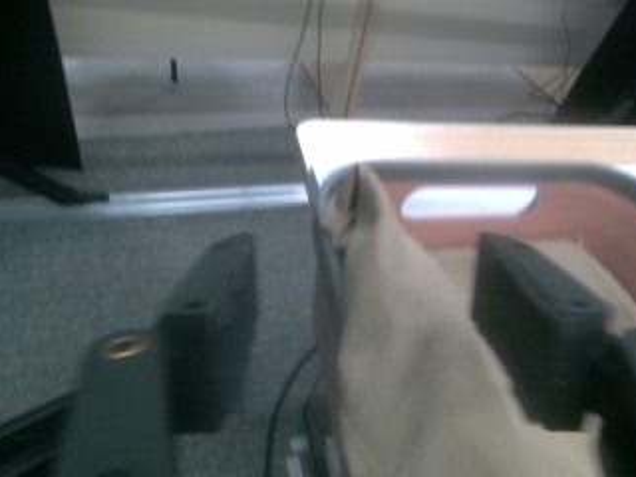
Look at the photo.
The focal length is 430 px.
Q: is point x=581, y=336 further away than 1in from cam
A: yep
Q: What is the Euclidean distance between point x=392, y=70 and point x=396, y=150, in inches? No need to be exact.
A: about 66in
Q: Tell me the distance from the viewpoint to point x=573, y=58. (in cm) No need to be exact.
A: about 166cm
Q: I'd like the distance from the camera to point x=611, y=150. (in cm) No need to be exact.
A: about 48cm
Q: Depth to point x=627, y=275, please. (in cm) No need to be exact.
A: about 24cm
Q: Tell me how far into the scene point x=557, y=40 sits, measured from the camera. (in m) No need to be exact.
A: about 1.58m
